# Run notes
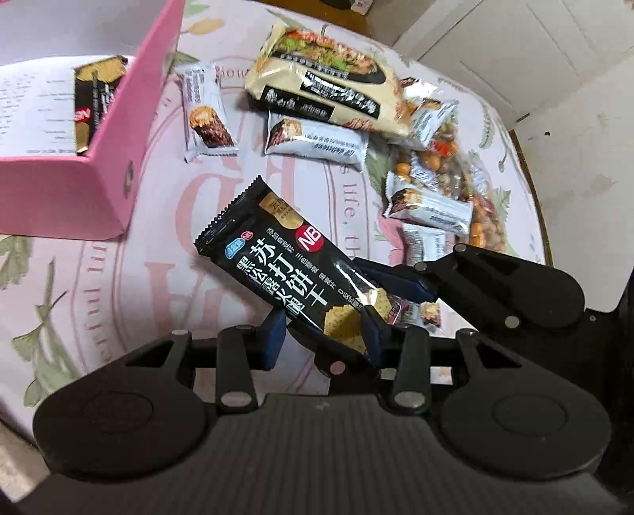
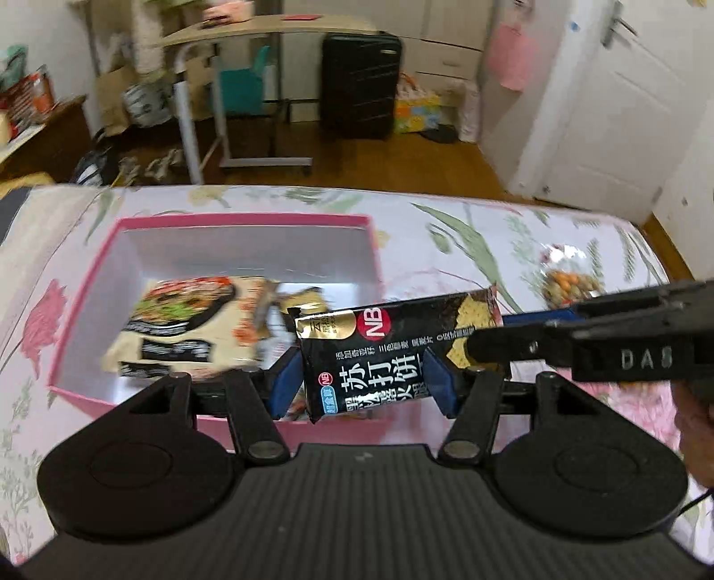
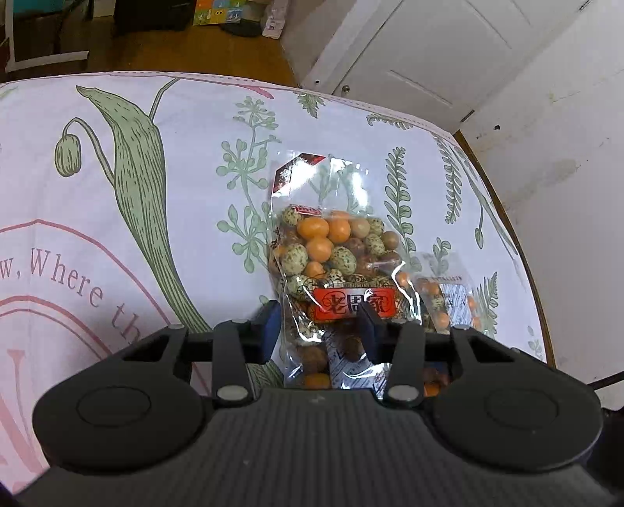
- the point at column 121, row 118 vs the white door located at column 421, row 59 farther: The white door located at column 421, row 59
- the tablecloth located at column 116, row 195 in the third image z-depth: 14.6 cm
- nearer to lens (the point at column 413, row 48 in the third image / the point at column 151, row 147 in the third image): The point at column 151, row 147 in the third image
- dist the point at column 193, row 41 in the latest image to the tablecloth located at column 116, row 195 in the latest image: 122.1 cm
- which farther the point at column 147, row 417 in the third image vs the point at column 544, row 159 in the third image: The point at column 544, row 159 in the third image
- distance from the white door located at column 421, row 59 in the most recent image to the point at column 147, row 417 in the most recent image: 135.0 cm
